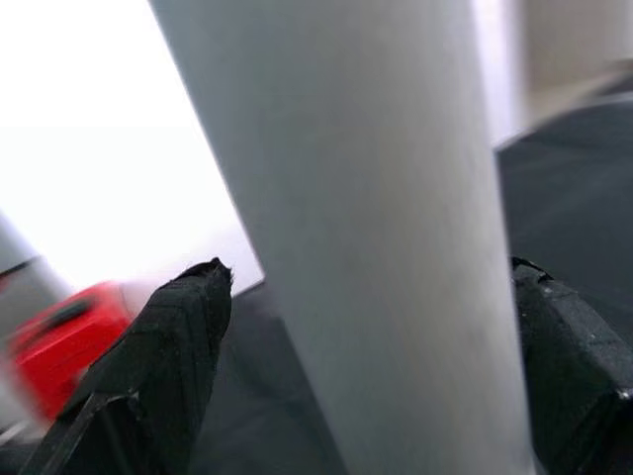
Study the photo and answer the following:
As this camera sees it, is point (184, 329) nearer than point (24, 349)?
Yes

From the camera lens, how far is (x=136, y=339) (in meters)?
0.07

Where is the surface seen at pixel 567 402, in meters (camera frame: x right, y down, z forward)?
(0.039, 0.027, 0.062)

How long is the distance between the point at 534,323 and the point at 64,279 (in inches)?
36.78

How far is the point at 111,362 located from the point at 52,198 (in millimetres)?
850

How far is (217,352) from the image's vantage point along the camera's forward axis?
81 millimetres

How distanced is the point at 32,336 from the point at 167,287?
862mm

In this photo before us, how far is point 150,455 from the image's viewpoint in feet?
0.20

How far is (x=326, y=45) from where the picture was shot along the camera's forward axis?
4.1cm

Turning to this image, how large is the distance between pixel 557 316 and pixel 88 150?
853mm

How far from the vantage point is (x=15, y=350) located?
29.43 inches

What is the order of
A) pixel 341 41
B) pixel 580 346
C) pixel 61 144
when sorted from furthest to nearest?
pixel 61 144 → pixel 580 346 → pixel 341 41

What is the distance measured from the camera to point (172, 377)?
6.7 centimetres

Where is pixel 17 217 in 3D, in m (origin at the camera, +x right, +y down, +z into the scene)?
(-0.576, -0.028, 0.761)

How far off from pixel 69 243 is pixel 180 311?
862mm

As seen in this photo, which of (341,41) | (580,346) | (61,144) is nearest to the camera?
(341,41)

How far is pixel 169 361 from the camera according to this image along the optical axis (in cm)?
6.6

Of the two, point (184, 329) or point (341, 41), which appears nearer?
point (341, 41)

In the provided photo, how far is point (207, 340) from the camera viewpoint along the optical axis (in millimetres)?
79

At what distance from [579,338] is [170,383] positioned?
6.7cm

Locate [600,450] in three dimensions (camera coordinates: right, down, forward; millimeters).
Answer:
(41, 32, 57)

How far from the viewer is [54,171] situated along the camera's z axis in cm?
75.1

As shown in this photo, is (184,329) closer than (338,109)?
No
